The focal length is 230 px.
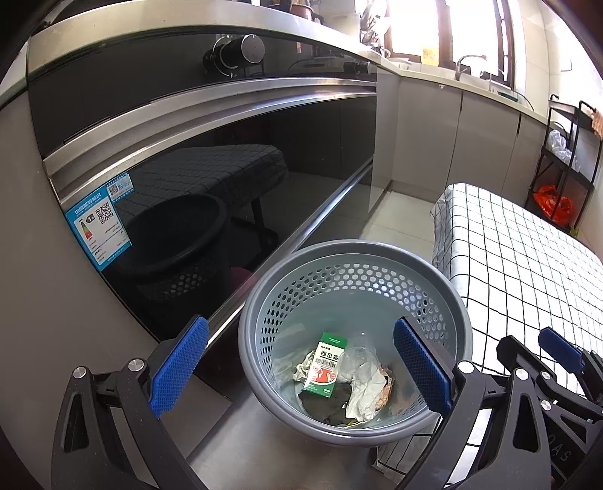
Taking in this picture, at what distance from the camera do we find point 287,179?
0.393m

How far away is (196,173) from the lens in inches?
9.10

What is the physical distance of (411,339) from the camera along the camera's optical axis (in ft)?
0.276

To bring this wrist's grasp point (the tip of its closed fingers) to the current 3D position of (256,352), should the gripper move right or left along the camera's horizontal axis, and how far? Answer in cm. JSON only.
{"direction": "left", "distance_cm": 4.7}

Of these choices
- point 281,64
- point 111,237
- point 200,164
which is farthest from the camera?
point 281,64

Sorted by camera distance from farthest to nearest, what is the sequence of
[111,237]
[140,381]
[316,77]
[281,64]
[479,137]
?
[479,137], [316,77], [281,64], [111,237], [140,381]

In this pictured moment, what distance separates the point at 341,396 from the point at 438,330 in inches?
8.25

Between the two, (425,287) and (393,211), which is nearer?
(425,287)

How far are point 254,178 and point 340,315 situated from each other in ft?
0.891

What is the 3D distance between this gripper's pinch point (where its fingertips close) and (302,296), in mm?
223

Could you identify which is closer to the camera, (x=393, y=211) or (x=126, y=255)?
(x=126, y=255)

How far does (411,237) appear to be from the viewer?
3.392 ft

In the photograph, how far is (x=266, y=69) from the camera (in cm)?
24.5

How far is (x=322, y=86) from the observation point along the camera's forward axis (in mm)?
381

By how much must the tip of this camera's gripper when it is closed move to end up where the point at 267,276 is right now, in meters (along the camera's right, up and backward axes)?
(-0.042, 0.006, -0.153)

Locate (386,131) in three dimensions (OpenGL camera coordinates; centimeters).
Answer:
(38.1, 54.8, -89.5)

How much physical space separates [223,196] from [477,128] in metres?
1.302

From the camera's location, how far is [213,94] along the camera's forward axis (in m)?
0.196

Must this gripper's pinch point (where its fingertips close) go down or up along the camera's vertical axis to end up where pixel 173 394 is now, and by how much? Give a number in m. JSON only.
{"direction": "down", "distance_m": 0.018}

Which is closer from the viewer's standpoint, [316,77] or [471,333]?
[471,333]

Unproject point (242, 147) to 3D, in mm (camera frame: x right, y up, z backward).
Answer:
(-78, 138, -276)

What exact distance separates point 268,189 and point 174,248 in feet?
0.587

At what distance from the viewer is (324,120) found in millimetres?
425

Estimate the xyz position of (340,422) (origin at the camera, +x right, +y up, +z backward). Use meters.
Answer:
(0.068, -0.298, -0.322)

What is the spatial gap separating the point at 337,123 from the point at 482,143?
100.6 centimetres

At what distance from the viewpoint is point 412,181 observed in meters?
1.254

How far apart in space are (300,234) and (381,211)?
85.0 cm
